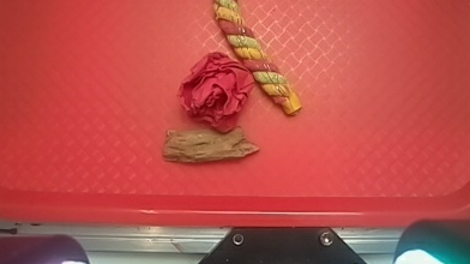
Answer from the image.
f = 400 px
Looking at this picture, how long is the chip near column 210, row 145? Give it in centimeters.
6.2 cm
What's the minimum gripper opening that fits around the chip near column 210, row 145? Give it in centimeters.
2.1 cm
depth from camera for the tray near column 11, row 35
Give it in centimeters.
29.0 cm
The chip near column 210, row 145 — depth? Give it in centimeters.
26.8 cm
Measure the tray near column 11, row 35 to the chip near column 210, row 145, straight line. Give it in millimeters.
173 mm
